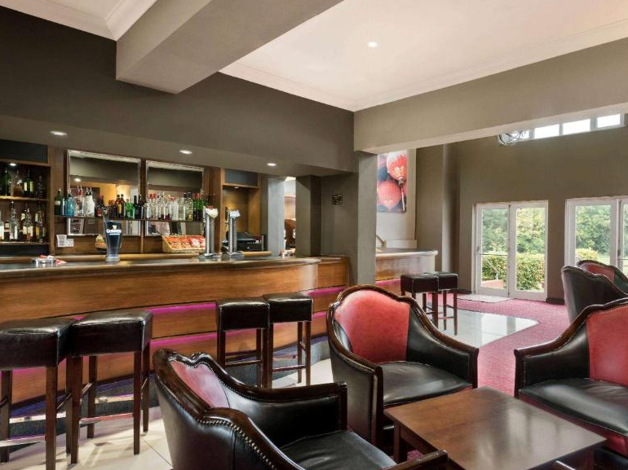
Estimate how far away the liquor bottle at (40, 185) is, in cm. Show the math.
Edges: (39, 175), (39, 198)
Real size ≈ 30.9 cm
Apparent size = 198 − 175 = 23 px
Focal length ≈ 410 px
Distance from the camera = focal length × real size ÷ apparent size = 410 × 30.9 ÷ 23 = 550.8 cm
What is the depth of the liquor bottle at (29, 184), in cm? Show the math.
Edges: (29, 171), (29, 197)
Real size ≈ 33.9 cm
Apparent size = 197 − 171 = 26 px
Distance from the camera = focal length × real size ÷ apparent size = 410 × 33.9 ÷ 26 = 534.6 cm
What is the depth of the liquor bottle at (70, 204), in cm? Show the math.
Edges: (70, 192), (70, 217)
Real size ≈ 32.3 cm
Apparent size = 217 − 192 = 25 px
Distance from the camera = focal length × real size ÷ apparent size = 410 × 32.3 ÷ 25 = 529.7 cm
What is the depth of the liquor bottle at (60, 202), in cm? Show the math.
Edges: (59, 188), (59, 215)
Real size ≈ 34.8 cm
Apparent size = 215 − 188 = 27 px
Distance from the camera = focal length × real size ÷ apparent size = 410 × 34.8 ÷ 27 = 528.4 cm
